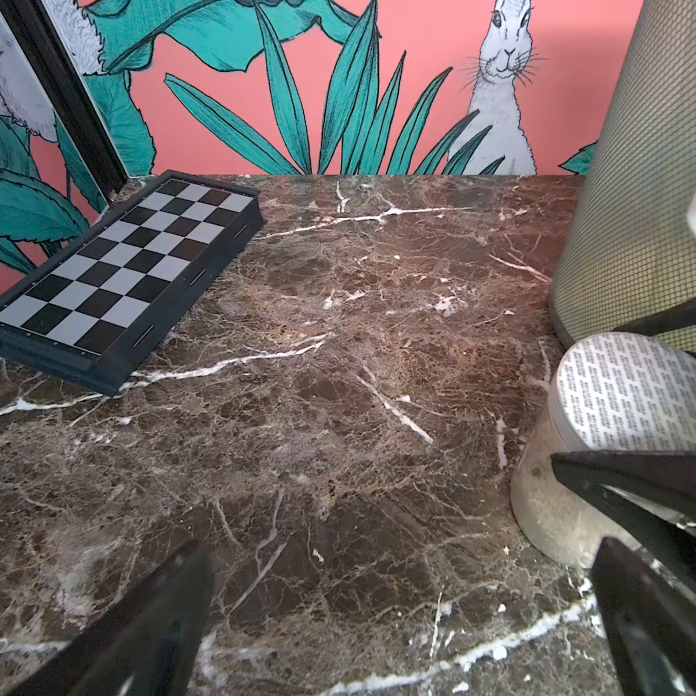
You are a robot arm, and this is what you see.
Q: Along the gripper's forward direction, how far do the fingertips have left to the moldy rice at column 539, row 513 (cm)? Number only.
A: 10.0
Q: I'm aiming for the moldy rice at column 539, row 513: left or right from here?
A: right
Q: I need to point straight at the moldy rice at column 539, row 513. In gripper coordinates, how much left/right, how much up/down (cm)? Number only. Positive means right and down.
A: (8.4, 10.4)
